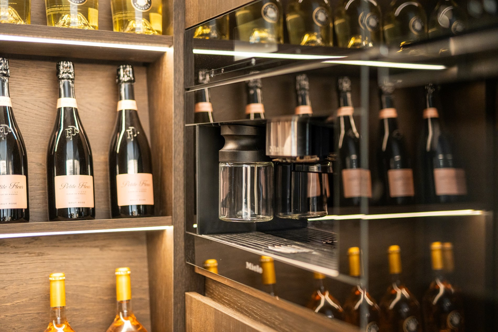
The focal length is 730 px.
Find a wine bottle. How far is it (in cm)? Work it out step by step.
Position in the image: (69, 157)
Edges: (64, 61), (72, 219)
Size in pixels = √((72 − 64)² + (219 − 61)²) = 158 px
True size ≈ 30.5 cm
Depth = focal length × true size / size in pixels = 730 × 30.5 / 158 = 140.9 cm
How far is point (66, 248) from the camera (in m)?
1.457
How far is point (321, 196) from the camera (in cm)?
116.7
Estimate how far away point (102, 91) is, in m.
1.500
